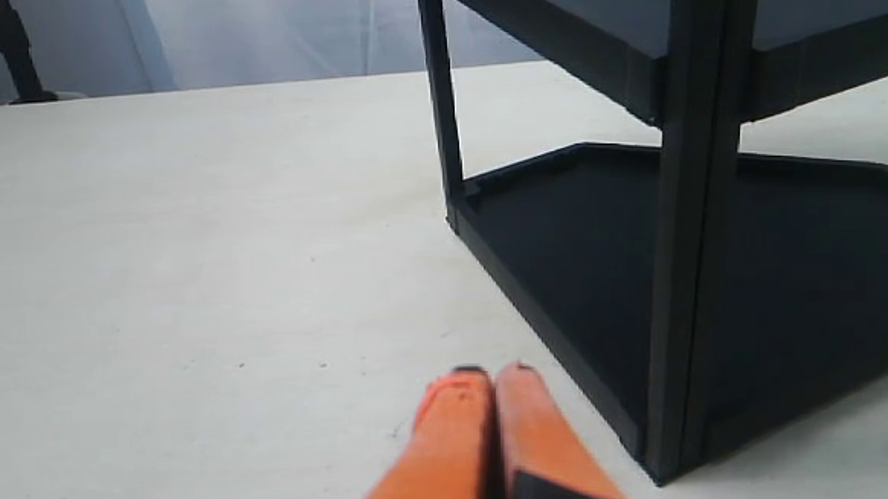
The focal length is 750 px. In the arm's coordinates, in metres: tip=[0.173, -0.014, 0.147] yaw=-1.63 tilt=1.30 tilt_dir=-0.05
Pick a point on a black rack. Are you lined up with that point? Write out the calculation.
Black rack: pixel (717, 8)
Going straight down, the gripper lands: below the image
Gap right in the image ≈ 0.062 m
Gap up in the image ≈ 0.121 m
Image right, in the arm's axes = (cos(yaw), sin(yaw)) = (cos(-1.63), sin(-1.63)) = (-0.059, -0.998)
Image up, in the arm's axes = (-sin(yaw), cos(yaw)) = (0.998, -0.059)
Move = gap right × image right + gap up × image up = 0.062 × (-0.059, -0.998) + 0.121 × (0.998, -0.059) = (0.117, -0.069) m
Goal = tip + move = (0.173, -0.014) + (0.117, -0.069) = (0.290, -0.083) m
Distance to move = √(0.117² + (-0.069)²) = 0.136 m
Lined up (within 0.02 m)? 0.136 ≥ 0.02, so no
